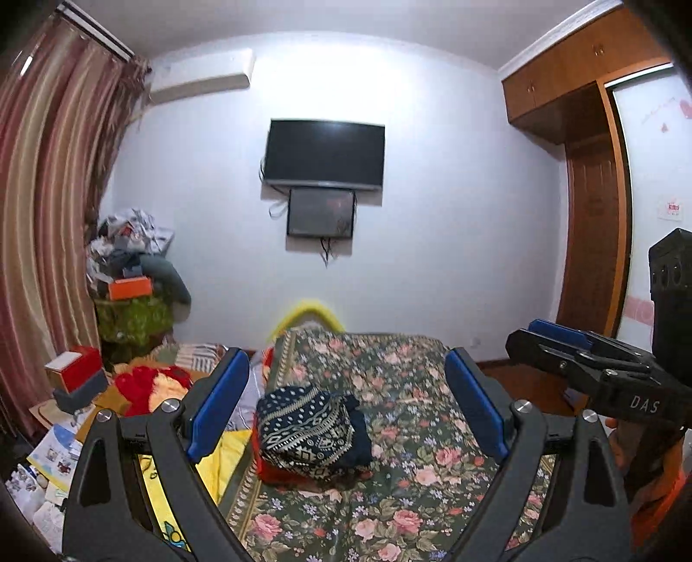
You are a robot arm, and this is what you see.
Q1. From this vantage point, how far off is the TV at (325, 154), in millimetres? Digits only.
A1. 1462

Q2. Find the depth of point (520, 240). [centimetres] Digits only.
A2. 175.0

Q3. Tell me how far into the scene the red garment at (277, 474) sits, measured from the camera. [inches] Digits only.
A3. 15.2

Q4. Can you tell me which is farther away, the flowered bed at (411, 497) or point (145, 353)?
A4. point (145, 353)

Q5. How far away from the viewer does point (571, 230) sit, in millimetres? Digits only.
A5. 1648

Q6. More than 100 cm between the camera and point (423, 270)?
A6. Yes

